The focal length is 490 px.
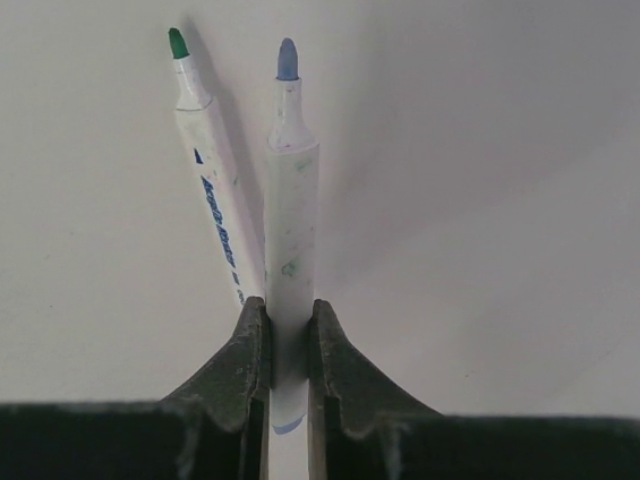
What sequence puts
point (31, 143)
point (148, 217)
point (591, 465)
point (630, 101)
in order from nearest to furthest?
point (591, 465)
point (31, 143)
point (148, 217)
point (630, 101)

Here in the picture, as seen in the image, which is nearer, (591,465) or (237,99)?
(591,465)

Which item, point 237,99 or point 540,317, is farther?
point 540,317

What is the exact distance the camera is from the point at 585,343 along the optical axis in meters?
0.31

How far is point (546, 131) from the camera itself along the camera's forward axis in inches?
8.13

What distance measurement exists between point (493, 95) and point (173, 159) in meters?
0.12

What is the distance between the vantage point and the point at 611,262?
27.7 centimetres

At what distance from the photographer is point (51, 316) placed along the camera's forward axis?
0.15m

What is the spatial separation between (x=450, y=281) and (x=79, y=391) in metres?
0.16

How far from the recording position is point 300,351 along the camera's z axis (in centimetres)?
10.0

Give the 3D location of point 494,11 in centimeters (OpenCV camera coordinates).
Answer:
(5.9, -7.7, 16.9)

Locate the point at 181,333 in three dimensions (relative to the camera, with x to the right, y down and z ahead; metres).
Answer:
(-0.050, 0.034, 0.173)

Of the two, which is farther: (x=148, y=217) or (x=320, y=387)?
(x=148, y=217)

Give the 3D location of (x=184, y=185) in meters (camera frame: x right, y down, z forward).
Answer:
(-0.042, -0.017, 0.149)

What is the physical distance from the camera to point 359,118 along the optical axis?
165 mm

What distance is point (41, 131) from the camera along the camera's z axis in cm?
12.5

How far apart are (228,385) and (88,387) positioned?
4.37 inches

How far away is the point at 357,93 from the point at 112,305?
106mm

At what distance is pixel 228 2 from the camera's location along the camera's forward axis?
0.13 m

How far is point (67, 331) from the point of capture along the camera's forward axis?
0.15m

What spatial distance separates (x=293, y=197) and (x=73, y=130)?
6.9 centimetres

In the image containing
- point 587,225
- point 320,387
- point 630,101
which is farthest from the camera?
point 587,225
